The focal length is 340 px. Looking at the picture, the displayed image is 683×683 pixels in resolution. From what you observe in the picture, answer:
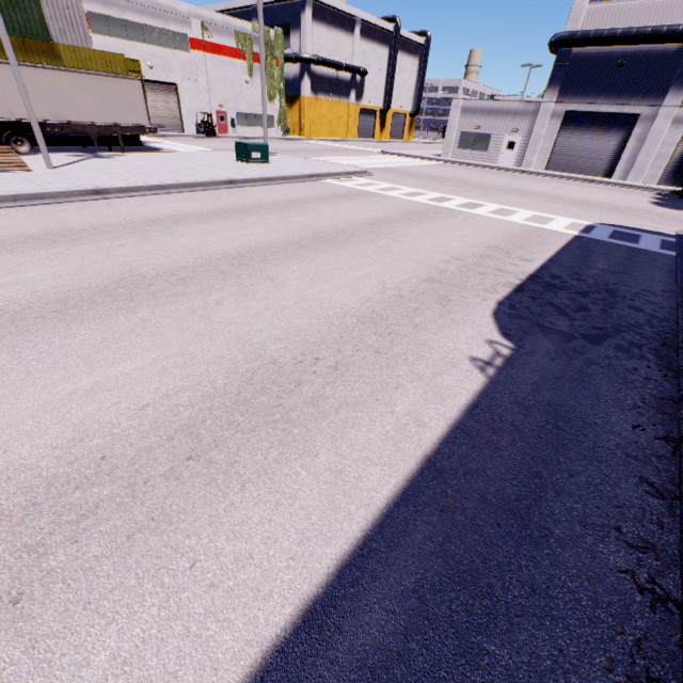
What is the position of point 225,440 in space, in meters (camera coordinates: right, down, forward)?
(-1.12, 0.95, 3.29)

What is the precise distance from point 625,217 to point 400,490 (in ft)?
60.2

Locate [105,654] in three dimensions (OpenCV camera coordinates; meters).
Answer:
(-1.35, 1.79, 1.96)

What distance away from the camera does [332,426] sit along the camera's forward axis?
11.6 feet

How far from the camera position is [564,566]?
100 inches

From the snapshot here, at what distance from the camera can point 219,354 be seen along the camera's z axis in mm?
4434

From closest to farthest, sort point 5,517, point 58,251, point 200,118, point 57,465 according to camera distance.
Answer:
point 5,517
point 57,465
point 58,251
point 200,118

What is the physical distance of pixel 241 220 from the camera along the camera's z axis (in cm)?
1004

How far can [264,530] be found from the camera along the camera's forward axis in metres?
2.60

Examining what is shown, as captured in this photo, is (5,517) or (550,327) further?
(550,327)

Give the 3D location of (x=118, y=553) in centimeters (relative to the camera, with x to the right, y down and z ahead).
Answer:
(-156, 149, 240)

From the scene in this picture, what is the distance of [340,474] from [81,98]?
26.6m

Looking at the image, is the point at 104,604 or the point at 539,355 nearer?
the point at 104,604

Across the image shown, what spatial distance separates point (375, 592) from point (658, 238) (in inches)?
611

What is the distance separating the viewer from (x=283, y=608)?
7.21 feet

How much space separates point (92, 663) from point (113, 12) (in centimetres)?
4553

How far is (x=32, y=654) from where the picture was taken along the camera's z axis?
1935mm

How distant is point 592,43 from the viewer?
24.7 m

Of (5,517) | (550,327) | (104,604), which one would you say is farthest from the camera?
(550,327)

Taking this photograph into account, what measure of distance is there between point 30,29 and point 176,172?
1600 cm

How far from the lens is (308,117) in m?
49.4

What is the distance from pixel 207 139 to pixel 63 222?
3427cm

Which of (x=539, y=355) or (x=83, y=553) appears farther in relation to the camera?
(x=539, y=355)
